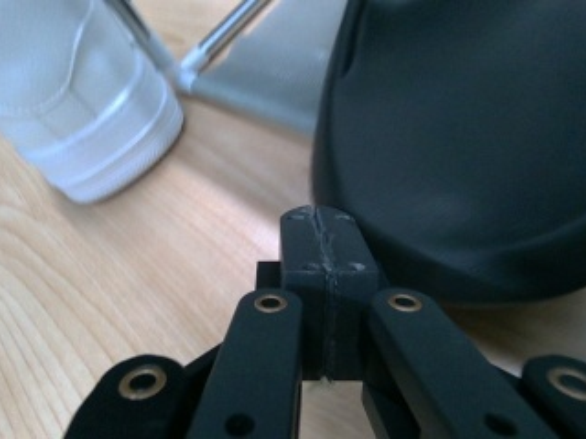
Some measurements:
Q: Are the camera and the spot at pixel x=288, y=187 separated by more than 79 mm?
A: yes
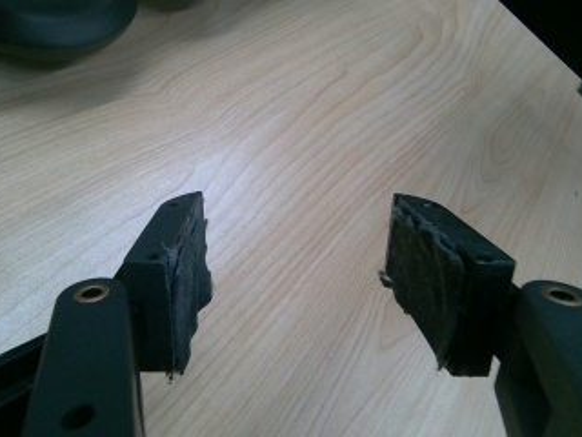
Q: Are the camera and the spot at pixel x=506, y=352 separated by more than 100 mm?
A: no
